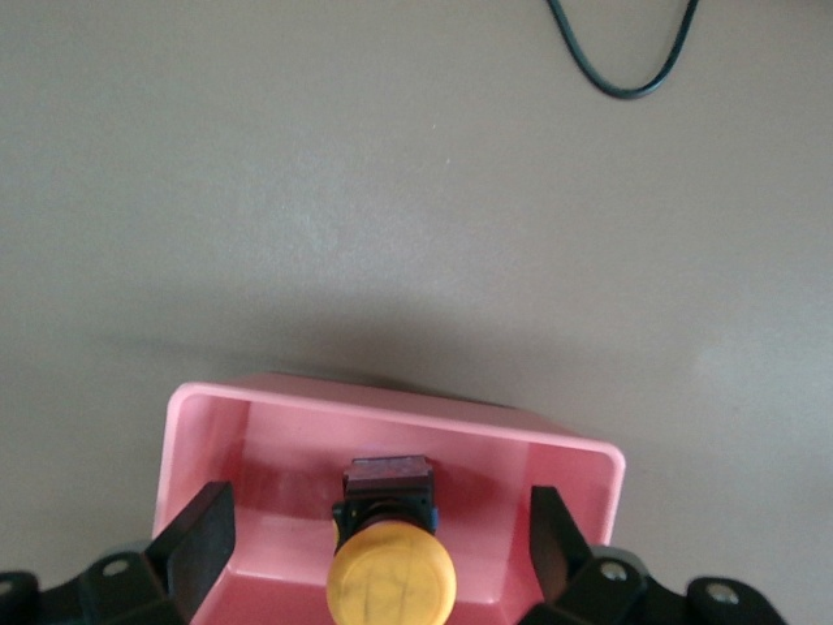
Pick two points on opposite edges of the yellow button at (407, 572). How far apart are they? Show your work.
True size ≈ 3.7 cm
Edge pixels: (329, 572), (454, 572)
Size in the image = 454 − 329 = 125 px
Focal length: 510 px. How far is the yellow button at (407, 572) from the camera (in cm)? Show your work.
Distance = focal length × true size / size in the image = 510 × 3.7 / 125 = 15.1 cm
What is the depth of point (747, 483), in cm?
24.4
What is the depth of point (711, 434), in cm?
24.1
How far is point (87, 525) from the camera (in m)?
0.219
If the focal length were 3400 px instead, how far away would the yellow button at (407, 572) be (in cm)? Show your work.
Distance = focal length × true size / size in the image = 3400 × 3.7 / 125 = 100.6 cm
